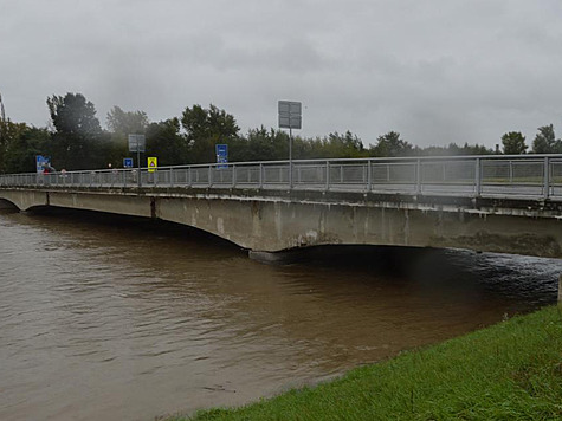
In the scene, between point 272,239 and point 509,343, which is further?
point 272,239

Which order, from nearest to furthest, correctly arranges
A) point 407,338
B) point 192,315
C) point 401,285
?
point 407,338
point 192,315
point 401,285

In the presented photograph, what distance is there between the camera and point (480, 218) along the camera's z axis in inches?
543

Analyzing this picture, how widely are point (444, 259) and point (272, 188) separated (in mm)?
7512

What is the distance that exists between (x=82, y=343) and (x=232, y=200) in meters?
11.8

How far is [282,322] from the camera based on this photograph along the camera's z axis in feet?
44.9

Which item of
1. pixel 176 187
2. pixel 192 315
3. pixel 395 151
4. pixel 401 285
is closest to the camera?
pixel 192 315

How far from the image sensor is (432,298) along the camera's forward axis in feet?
51.6

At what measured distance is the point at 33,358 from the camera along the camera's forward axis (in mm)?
11456

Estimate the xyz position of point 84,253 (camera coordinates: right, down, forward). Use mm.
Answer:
(-9520, 2097, 27651)

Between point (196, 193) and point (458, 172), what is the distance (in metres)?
14.2

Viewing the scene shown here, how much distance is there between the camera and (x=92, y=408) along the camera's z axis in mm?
8902

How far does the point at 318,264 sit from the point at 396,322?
27.2 feet

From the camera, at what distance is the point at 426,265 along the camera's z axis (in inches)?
822

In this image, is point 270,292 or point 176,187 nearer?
point 270,292

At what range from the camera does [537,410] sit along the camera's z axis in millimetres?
4173

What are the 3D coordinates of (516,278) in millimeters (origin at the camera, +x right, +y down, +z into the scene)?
(7769, 2245, 18210)

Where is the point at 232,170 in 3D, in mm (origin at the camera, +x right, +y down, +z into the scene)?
(-2013, -1650, 23463)

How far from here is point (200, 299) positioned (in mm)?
16439

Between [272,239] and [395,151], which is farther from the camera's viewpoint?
[395,151]

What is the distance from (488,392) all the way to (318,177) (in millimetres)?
14669

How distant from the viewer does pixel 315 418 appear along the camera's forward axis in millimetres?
5561

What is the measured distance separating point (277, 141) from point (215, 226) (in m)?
49.8
